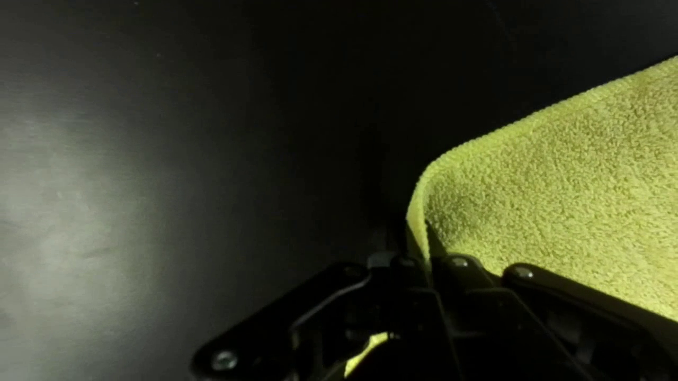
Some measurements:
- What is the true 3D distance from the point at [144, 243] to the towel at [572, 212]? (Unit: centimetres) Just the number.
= 18.5
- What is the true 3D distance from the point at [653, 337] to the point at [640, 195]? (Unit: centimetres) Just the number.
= 10.5
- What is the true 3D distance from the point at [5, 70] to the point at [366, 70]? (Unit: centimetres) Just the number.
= 12.9
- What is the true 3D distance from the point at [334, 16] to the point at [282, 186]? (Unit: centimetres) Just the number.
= 6.9
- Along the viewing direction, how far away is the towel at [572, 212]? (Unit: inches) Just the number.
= 6.8
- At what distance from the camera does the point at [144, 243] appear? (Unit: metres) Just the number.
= 0.162
